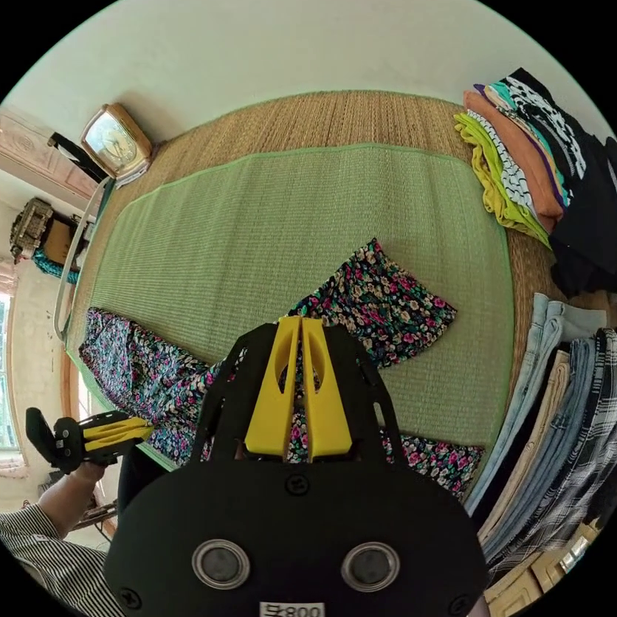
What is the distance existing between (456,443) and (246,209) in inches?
22.20

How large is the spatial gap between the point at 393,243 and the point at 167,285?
48.0cm

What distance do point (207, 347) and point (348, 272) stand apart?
288 millimetres

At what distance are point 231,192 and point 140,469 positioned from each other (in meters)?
0.730

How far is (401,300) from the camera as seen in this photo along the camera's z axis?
0.905 feet

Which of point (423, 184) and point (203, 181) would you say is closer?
point (423, 184)

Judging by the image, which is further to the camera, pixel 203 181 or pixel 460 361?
pixel 203 181

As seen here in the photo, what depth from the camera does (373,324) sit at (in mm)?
278

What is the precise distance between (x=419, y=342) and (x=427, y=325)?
0.028 meters

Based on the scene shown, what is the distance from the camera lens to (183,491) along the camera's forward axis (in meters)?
0.034

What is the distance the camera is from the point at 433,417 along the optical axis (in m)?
0.246

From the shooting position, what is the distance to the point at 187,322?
38.4 centimetres

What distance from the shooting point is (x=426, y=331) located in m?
0.264

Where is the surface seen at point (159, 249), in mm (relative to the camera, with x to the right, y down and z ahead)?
(-393, -164, 453)

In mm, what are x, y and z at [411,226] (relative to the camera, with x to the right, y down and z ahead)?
(171, -139, 308)

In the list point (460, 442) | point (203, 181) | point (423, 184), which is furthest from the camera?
point (203, 181)

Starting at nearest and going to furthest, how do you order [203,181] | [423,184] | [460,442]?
[460,442], [423,184], [203,181]

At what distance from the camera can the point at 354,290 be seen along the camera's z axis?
0.954 ft

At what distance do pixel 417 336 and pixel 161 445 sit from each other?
1.784ft

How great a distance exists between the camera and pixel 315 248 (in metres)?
0.341

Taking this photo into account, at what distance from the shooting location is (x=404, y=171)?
32.8cm

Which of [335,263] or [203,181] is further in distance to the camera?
[203,181]

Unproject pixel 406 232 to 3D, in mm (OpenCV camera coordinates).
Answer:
(160, -125, 308)
